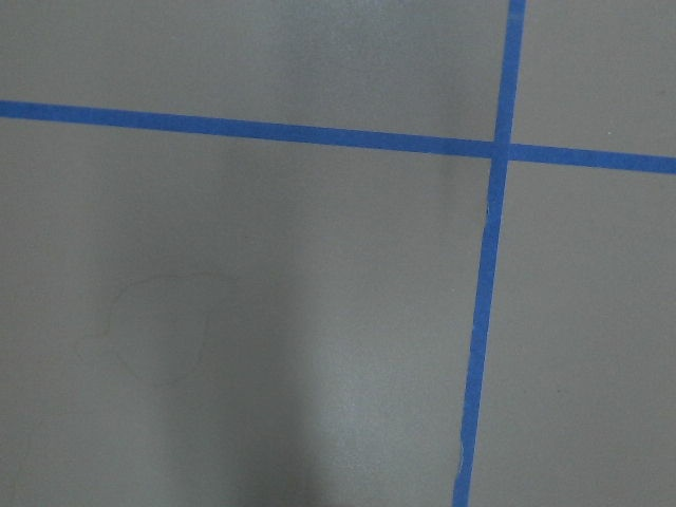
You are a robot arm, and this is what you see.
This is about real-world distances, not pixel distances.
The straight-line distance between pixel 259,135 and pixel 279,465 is 20.4 centimetres.
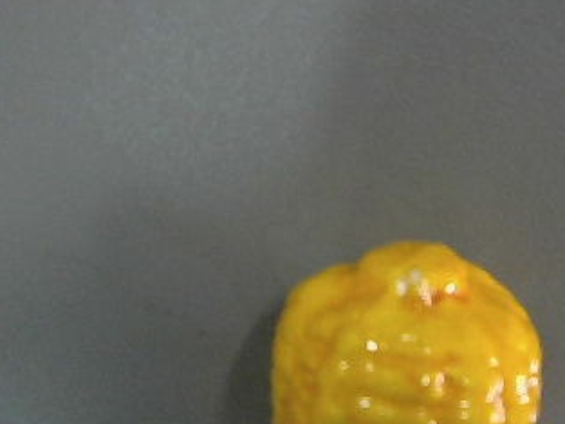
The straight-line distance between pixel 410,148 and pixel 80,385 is 7.5 centimetres.
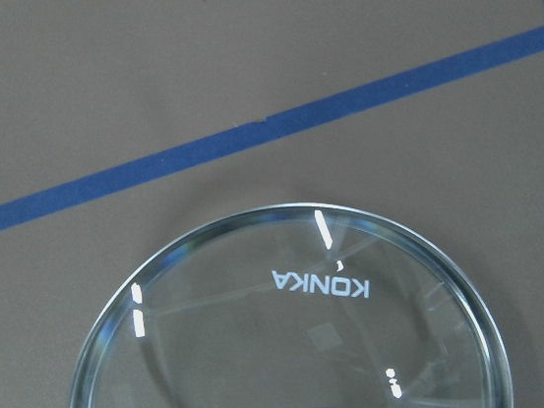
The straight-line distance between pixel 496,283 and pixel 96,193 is 18.4 centimetres.
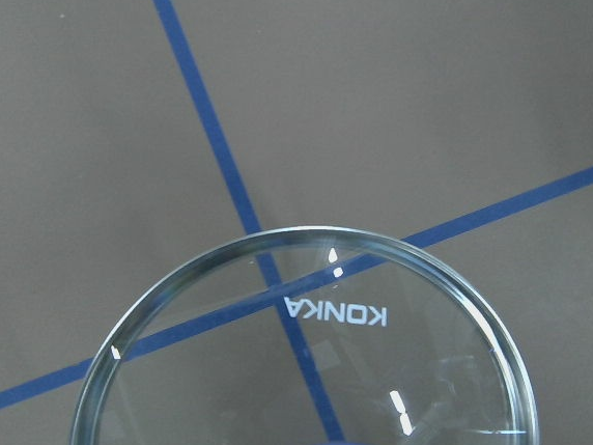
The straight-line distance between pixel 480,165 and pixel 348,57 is 10.6 centimetres.
